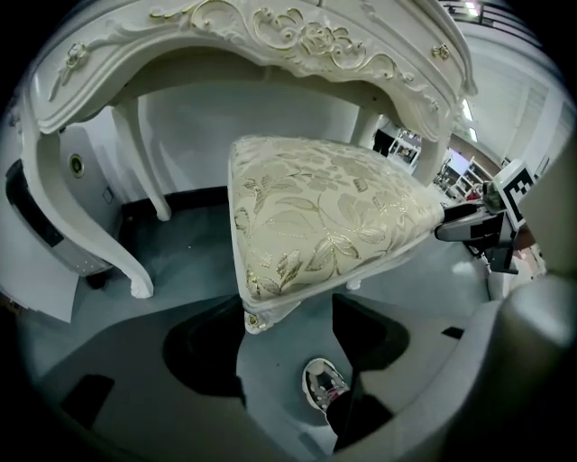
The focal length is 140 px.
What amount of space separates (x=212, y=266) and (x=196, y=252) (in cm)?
9.9

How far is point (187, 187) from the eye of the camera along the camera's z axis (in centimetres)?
54.5

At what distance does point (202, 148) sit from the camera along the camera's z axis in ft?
1.466

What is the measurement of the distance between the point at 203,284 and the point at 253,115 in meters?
0.646

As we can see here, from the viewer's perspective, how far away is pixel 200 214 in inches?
23.80

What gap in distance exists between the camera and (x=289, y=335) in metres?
0.360

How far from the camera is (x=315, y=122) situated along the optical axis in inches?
19.81

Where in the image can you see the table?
(270, 26)

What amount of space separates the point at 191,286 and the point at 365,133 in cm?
93.4

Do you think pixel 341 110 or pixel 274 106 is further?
pixel 341 110

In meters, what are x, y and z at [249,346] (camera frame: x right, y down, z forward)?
(-0.121, 0.350, 0.323)

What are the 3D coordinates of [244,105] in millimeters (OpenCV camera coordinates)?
(-163, -445, 377)

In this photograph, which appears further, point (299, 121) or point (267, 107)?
point (299, 121)

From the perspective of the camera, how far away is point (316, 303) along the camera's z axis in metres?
0.433

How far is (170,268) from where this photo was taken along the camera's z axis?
415 millimetres

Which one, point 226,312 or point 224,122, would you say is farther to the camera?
point 224,122

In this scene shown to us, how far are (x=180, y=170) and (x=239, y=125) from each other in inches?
12.50

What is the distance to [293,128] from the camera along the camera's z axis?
0.503 m
